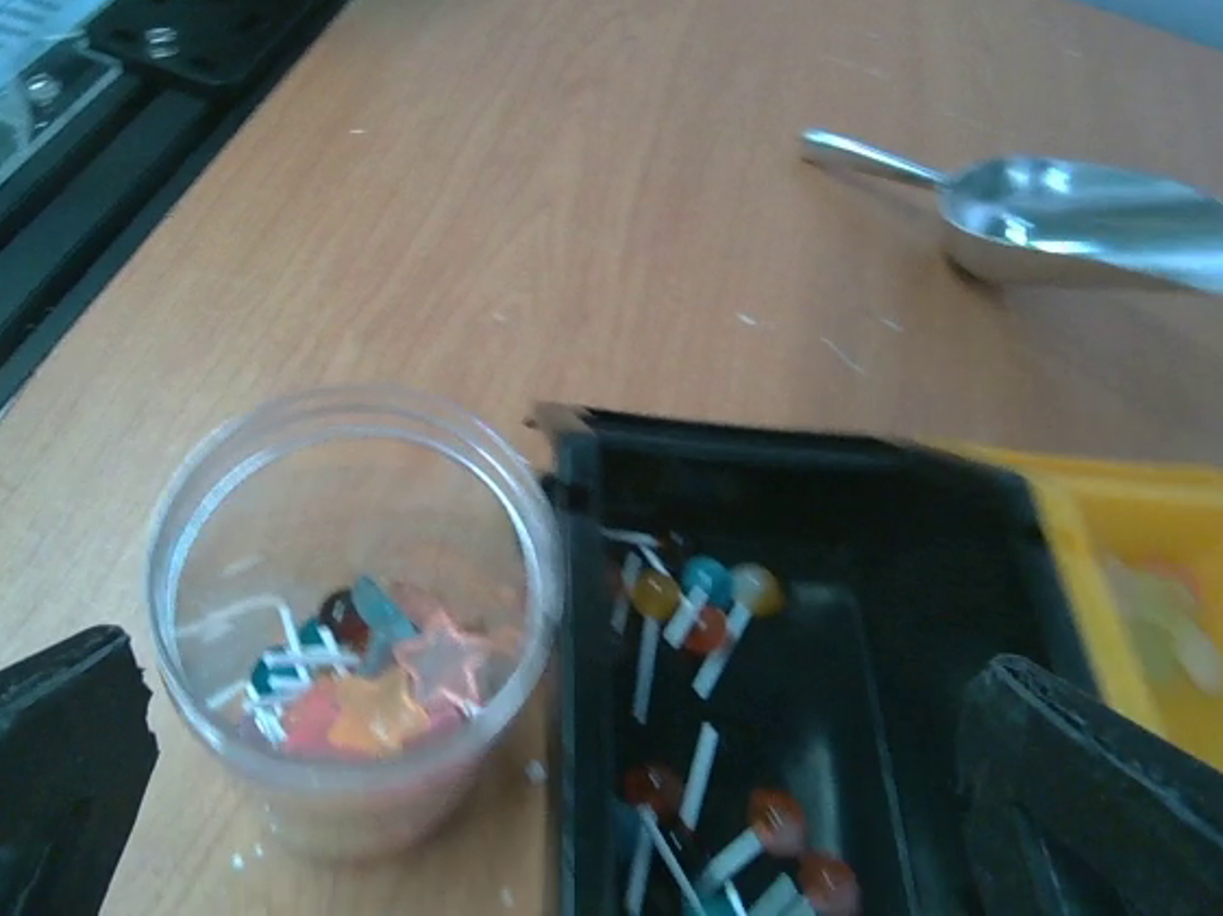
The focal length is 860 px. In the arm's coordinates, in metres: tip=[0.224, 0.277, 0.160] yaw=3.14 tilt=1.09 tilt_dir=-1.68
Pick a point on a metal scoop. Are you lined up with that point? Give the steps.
Metal scoop: at (1032, 220)
Going straight down, the gripper lands at: (448, 869)
Gap right in the image ≈ 0.221 m
Gap up in the image ≈ 0.242 m
Image right, in the arm's axes = (cos(yaw), sin(yaw)) = (cos(3.14), sin(3.14)) = (-1.000, 0.002)
Image up, in the arm's axes = (-sin(yaw), cos(yaw)) = (-0.002, -1.000)
Move = gap right * image right + gap up * image up = 0.221 * (-1.000, 0.002) + 0.242 * (-0.002, -1.000) = (-0.221, -0.242) m
Target = tip + move = (0.224, 0.277) + (-0.221, -0.242) = (0.003, 0.035) m
Distance to move = sqrt((-0.221)^2 + (-0.242)^2) = 0.328 m
Lined up (within 0.02 m)? 0.328 >= 0.02, so no
